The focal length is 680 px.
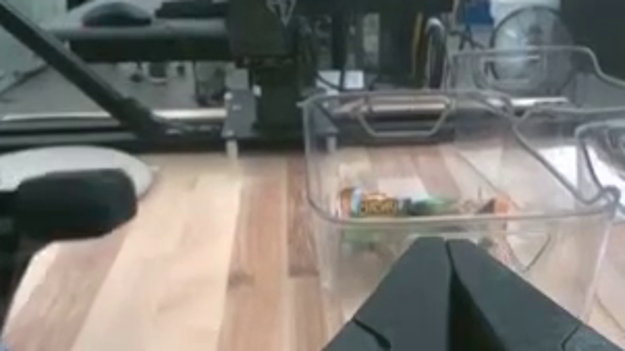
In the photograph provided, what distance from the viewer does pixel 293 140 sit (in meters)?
0.762

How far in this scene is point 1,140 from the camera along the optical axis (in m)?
0.768

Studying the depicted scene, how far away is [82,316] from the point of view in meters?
0.460

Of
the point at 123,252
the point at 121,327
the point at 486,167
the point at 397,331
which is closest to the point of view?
the point at 397,331

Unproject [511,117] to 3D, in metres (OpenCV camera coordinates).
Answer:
(0.236, -0.069, 0.776)

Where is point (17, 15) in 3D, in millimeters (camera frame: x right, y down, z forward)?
(-294, -162, 702)

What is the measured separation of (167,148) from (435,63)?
0.763m

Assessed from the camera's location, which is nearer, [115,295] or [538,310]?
[538,310]

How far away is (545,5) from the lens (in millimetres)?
3965

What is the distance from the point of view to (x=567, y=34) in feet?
12.738

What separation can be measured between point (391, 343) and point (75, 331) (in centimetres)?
41.1

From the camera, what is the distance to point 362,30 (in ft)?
4.149

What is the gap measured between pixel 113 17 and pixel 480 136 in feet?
2.387

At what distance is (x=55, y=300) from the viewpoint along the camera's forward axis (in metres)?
0.478

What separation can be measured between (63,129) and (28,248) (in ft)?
1.658

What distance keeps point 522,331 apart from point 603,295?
1.391 ft

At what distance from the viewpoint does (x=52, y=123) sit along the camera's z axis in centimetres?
81.7

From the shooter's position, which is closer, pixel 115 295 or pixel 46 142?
pixel 115 295

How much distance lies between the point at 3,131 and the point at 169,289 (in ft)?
1.369

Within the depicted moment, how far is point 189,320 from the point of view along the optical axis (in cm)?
44.9

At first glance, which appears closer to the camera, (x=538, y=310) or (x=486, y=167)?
(x=538, y=310)

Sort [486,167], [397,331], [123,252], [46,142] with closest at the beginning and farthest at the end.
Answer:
[397,331], [123,252], [486,167], [46,142]

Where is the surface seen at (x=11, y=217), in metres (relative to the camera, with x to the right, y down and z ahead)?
(-0.134, 0.018, 0.319)
